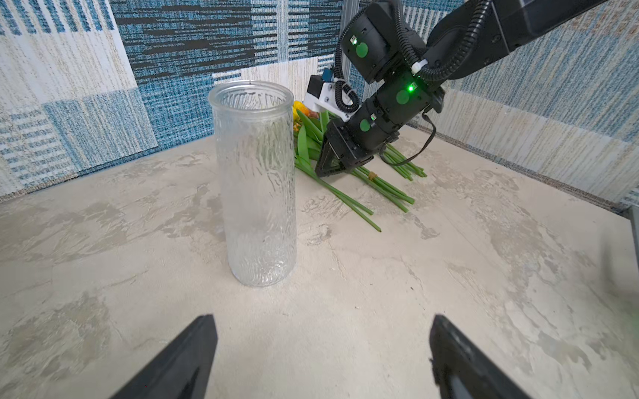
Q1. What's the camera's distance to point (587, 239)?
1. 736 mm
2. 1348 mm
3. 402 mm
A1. 3.

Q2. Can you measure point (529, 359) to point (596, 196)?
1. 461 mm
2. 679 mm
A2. 1.

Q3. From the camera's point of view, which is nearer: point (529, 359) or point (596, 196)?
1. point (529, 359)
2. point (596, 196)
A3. 1.

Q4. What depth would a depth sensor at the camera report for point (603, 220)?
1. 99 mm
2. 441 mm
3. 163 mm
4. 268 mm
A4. 2.

